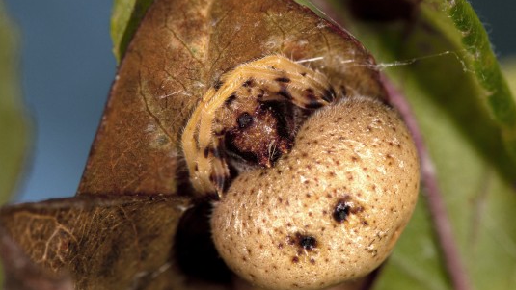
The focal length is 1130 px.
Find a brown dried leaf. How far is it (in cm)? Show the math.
Position in the image: (197, 62)
Opposite edges: (78, 189), (304, 7)
Apparent span = √((304 - 78)² + (189 - 7)²) = 290 px
True span ≈ 1.4 cm
Distance from the camera = focal length · true span / apparent span = 1130 · 1.4 / 290 = 5.5 cm
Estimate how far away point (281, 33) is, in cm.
5.7
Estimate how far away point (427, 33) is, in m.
0.064
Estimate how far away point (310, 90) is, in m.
0.059
